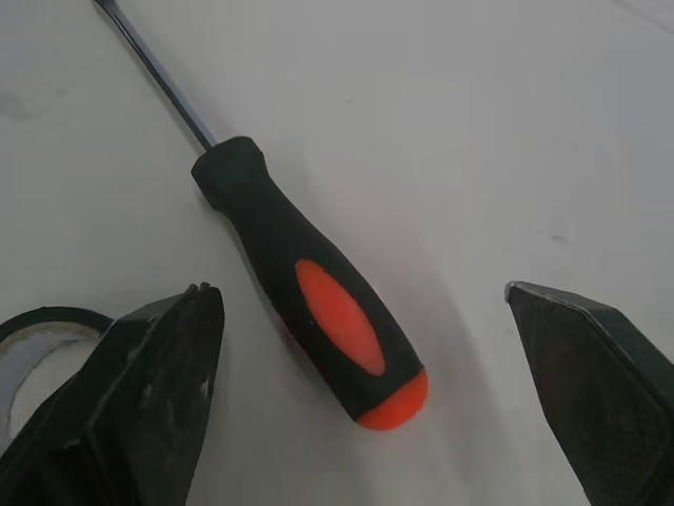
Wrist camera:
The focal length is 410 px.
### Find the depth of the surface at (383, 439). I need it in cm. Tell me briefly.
Roughly 10.7 cm.

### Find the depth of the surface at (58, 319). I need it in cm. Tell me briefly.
Roughly 10.3 cm.

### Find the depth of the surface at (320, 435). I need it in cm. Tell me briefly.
Roughly 10.5 cm.

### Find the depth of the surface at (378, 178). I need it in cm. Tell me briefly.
Roughly 13.3 cm.

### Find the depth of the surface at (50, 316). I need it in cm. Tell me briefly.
Roughly 10.4 cm.

